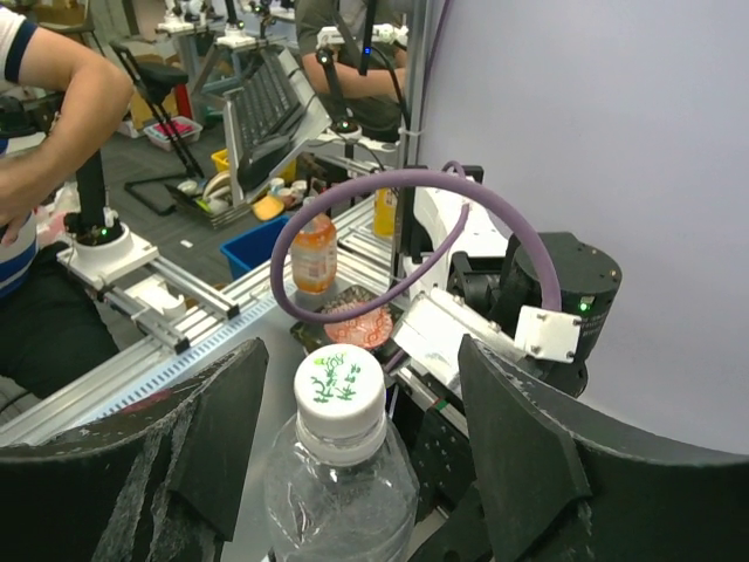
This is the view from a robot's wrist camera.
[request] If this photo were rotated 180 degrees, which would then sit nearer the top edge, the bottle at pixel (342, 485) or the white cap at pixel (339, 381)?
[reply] The bottle.
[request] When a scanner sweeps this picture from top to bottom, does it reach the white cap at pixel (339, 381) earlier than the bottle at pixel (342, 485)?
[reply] Yes.
